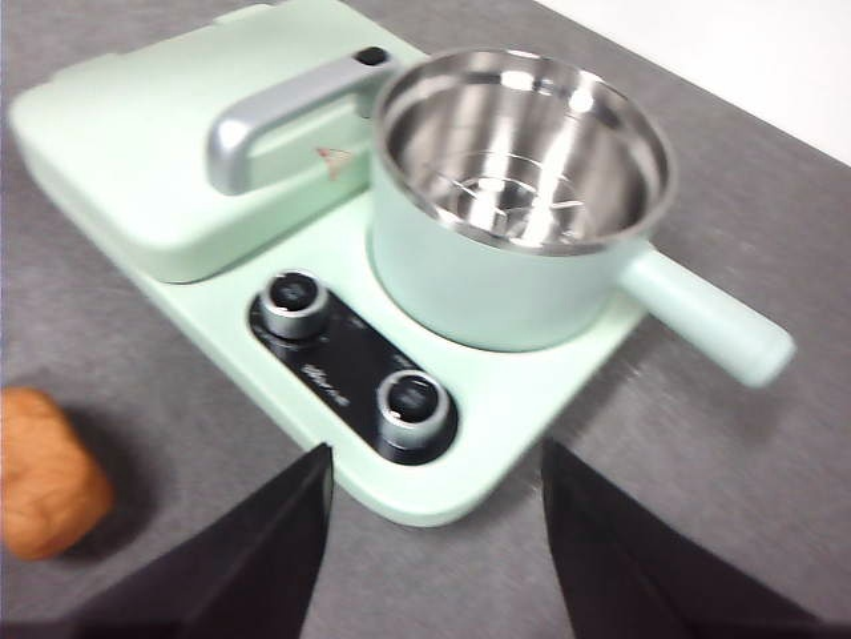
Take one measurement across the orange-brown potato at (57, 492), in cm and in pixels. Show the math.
True size ≈ 6.9 cm
Edge pixels: (57, 406), (57, 554)
Size in the image = 554 − 406 = 148 px
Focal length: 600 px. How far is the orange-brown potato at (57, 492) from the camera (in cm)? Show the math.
Distance = focal length × true size ÷ size in the image = 600 × 6.9 ÷ 148 = 28.0 cm
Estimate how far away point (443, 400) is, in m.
0.285
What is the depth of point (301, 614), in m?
0.103
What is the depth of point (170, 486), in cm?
31.7
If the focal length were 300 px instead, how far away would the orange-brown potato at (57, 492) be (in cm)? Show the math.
Distance = focal length × true size ÷ size in the image = 300 × 6.9 ÷ 148 = 14.0 cm
